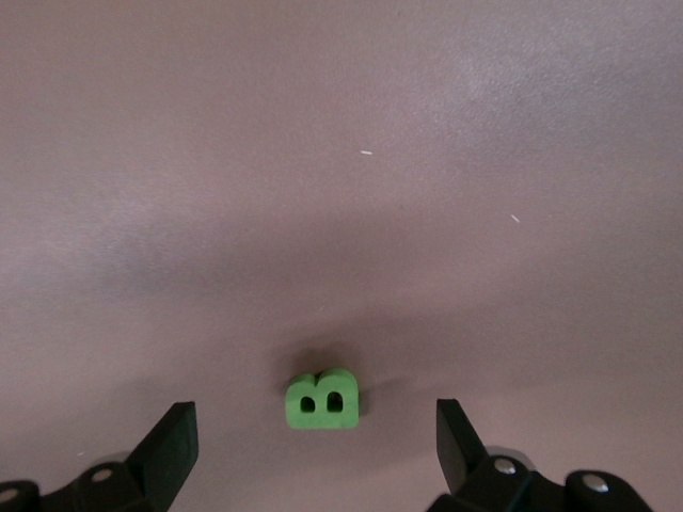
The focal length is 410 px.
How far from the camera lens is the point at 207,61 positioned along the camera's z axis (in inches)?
6.29

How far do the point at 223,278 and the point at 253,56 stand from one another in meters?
0.090

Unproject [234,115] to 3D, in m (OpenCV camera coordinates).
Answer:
(-0.043, -0.056, 0.163)

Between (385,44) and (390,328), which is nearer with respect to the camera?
(385,44)

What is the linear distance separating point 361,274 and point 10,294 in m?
0.159

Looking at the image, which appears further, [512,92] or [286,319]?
[286,319]

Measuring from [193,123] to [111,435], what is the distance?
0.151m

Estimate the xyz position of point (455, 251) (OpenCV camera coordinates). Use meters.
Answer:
(0.045, -0.003, 0.167)

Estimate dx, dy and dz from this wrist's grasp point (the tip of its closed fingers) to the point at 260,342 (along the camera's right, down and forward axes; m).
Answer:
(-0.025, -0.022, 0.017)

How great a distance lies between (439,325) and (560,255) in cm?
5.6

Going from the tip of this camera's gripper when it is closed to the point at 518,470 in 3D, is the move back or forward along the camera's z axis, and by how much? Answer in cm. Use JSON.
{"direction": "back", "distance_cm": 6.3}

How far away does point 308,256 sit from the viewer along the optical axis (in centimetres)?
17.2

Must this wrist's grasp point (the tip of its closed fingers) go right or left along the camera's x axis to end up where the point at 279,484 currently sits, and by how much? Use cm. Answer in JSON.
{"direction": "left", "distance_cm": 2.0}

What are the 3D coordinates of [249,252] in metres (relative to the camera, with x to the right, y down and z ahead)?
(-0.040, -0.002, 0.173)

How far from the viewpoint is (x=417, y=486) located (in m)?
0.188

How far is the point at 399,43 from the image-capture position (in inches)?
6.05

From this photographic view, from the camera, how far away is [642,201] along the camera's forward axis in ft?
0.520

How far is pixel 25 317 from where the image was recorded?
18.6cm

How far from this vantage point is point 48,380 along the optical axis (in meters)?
0.192

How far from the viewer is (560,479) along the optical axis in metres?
0.183

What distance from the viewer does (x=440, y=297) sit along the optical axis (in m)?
0.171

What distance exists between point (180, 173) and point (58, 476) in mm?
164

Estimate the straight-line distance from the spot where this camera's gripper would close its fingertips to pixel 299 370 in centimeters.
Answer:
2.3
